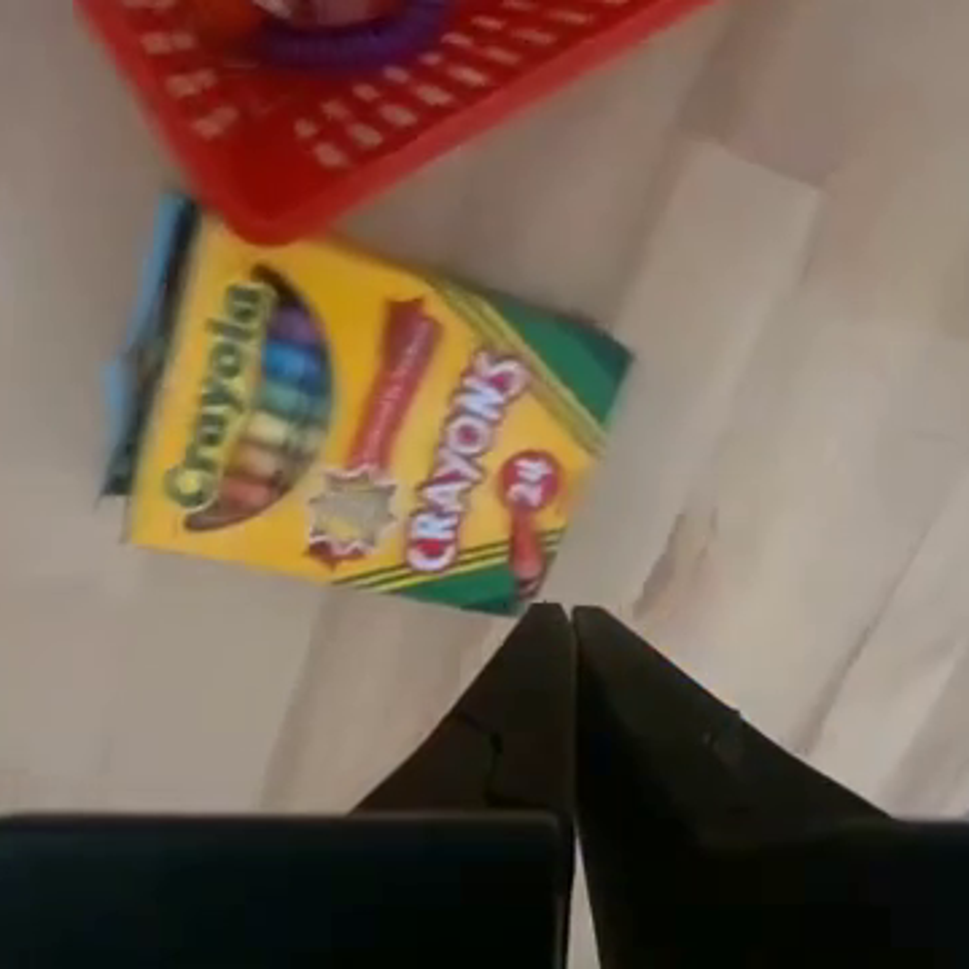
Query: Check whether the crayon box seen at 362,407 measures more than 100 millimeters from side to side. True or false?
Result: false
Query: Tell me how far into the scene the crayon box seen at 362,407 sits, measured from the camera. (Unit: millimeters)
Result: 191
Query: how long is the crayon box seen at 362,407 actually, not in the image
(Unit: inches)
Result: 4.4
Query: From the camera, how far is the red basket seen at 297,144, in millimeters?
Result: 152
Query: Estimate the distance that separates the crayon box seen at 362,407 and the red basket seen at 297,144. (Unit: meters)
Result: 0.058
